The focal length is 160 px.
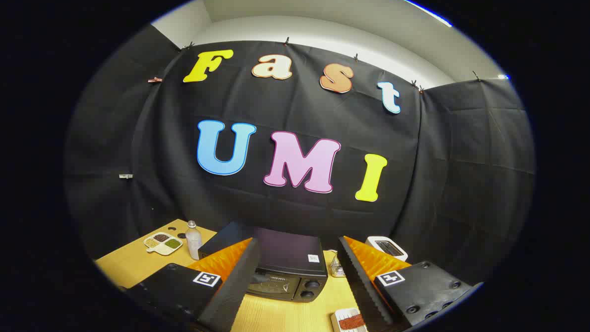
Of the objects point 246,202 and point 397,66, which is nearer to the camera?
point 246,202

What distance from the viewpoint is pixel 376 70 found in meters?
0.923

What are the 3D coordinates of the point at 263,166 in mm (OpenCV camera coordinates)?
(-156, 1, 803)

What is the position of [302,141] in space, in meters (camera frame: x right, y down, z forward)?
(0.038, -0.142, 0.825)

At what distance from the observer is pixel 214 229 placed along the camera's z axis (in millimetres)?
766

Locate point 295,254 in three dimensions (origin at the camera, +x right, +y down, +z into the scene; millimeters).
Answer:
(-1, 271, 375)

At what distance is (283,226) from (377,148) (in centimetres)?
73.5

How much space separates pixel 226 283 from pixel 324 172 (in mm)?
786

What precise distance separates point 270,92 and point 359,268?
94.2cm

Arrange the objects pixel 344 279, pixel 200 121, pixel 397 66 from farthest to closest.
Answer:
pixel 397 66
pixel 200 121
pixel 344 279

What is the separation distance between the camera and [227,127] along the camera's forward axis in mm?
789

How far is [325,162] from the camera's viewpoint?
2.710 ft

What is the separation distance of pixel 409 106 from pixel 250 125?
3.602ft

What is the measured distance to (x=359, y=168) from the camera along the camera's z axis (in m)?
0.848

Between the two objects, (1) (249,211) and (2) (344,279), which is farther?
(1) (249,211)

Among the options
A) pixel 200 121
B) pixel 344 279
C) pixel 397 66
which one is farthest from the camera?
pixel 397 66

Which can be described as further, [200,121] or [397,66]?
[397,66]

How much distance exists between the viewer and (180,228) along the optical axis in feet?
2.073

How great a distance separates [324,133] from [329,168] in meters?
0.213

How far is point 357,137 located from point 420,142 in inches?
20.66

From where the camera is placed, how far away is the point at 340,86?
884 millimetres

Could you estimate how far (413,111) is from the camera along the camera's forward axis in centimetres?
90.1

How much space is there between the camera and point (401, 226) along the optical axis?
2.797 ft
